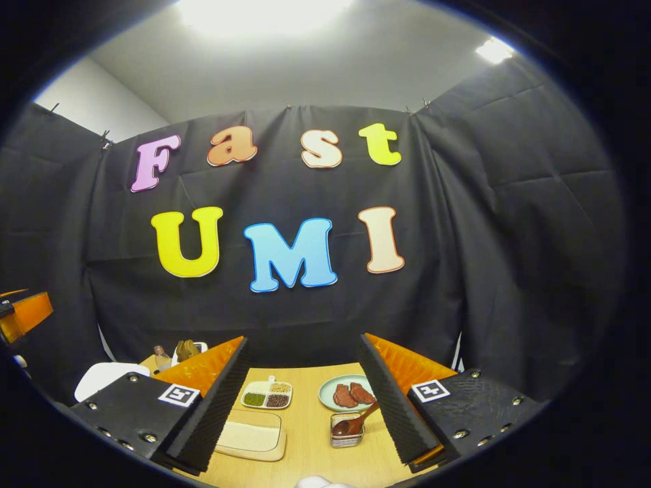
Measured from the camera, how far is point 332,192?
2.961 feet

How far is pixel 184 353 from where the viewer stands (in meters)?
0.492

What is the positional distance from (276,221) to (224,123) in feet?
2.168

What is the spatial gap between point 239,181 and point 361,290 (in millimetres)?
718

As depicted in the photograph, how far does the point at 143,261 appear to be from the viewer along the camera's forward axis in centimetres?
71.1

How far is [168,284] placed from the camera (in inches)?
28.76

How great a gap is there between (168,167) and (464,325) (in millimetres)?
1592

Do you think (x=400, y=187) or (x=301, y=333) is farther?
(x=400, y=187)

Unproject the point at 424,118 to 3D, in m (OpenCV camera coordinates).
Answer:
(0.625, -0.857, 1.015)

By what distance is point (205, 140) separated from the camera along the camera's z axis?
81.8cm

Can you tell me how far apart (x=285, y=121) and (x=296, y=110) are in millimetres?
125

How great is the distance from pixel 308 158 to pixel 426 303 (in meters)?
0.898

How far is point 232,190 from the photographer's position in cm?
81.7

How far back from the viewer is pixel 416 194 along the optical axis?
0.967m

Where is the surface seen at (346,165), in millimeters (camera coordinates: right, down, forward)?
(104, -407, 937)

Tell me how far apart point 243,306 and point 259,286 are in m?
0.113

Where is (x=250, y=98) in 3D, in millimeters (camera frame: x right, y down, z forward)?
(-664, -1605, 1566)

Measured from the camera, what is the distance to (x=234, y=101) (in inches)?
61.45

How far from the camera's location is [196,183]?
790mm

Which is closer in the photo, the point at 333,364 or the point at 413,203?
the point at 333,364
